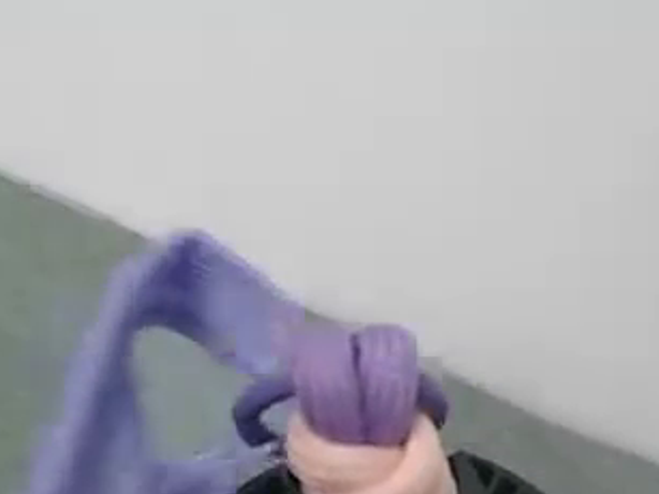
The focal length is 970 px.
In terms of distance from the camera, does the point at (389,396) exceed the point at (31,235)? Return JSON.

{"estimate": false}

does the point at (372,26) exceed 50 cm in distance from the camera
Return JSON.

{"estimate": false}

Estimate how far from the lens the point at (54,13) is. Answer in cm. Return JSON.

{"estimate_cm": 44.5}

